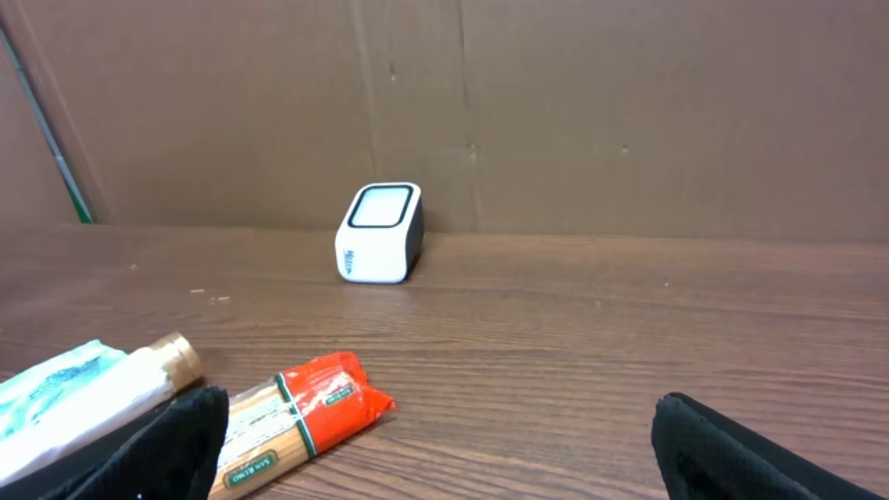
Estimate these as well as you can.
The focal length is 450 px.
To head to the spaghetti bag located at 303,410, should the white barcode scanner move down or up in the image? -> down
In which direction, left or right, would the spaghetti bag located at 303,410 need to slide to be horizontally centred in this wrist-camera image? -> right
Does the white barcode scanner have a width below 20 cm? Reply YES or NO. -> YES
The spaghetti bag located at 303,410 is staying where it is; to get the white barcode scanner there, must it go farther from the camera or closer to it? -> closer
